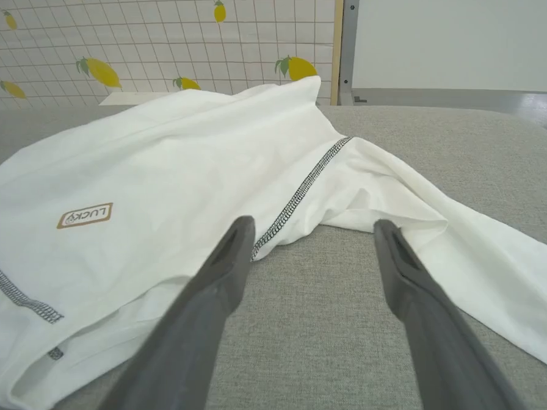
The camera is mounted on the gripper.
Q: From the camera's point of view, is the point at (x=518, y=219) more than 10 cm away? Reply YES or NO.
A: YES.
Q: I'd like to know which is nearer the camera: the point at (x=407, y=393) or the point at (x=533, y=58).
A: point at (x=407, y=393)
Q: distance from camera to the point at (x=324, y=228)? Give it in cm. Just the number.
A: 23.9
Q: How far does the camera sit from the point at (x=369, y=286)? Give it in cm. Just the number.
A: 20.4
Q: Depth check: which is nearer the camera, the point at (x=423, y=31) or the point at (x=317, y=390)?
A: point at (x=317, y=390)
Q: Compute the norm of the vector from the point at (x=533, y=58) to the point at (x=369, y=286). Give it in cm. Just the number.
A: 110.4
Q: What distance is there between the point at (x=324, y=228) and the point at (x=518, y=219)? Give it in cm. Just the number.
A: 17.0
